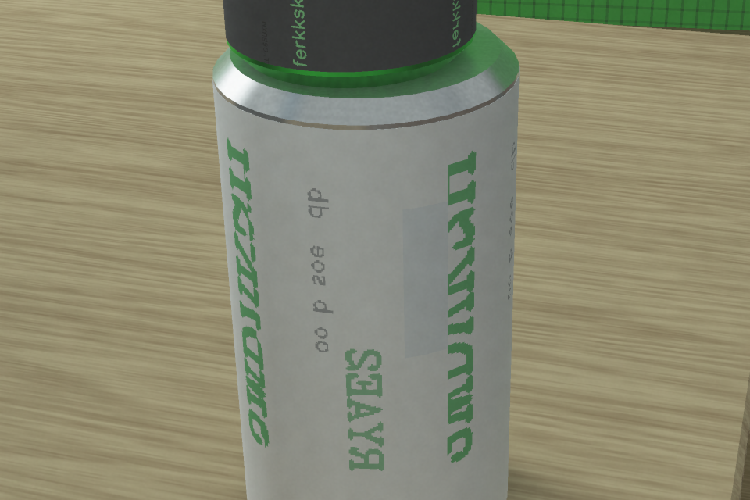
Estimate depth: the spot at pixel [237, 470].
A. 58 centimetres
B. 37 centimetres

B. 37 centimetres

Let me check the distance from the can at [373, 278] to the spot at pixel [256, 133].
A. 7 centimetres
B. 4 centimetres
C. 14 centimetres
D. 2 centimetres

B. 4 centimetres

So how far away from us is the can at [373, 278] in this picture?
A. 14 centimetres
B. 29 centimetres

B. 29 centimetres

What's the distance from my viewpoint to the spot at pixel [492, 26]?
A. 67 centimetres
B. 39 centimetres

A. 67 centimetres

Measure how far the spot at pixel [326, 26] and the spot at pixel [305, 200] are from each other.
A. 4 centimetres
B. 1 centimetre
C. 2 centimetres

A. 4 centimetres

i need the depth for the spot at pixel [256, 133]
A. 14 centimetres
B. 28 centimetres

B. 28 centimetres

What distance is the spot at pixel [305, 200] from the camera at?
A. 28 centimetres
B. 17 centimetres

A. 28 centimetres

